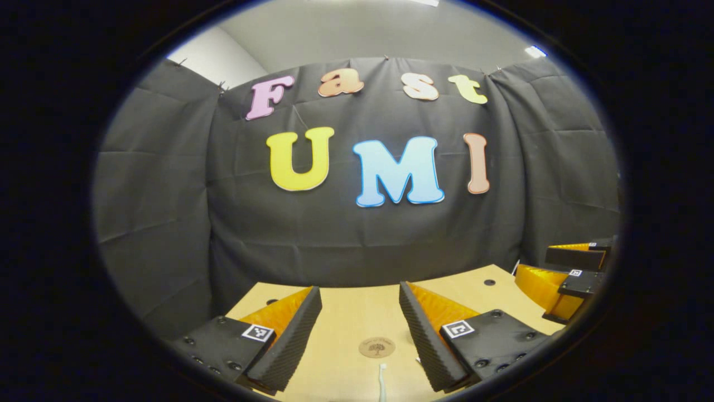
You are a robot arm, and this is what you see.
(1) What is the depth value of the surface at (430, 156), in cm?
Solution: Around 56.1 cm.
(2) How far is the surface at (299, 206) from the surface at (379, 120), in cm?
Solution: Around 44.5 cm.
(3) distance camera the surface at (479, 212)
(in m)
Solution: Around 0.582 m.
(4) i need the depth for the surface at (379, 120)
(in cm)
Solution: Around 55.9 cm.
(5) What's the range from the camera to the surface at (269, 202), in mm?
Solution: Around 596 mm.
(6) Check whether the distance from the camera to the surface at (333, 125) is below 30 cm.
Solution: No.
